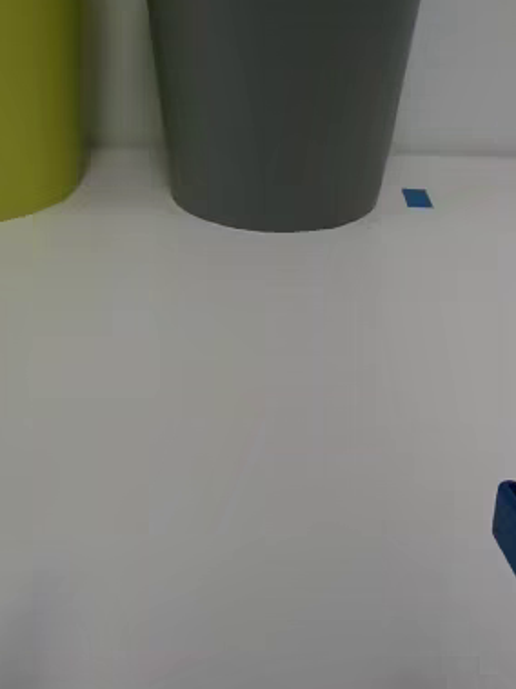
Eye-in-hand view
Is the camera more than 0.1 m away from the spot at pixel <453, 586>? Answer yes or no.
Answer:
Yes
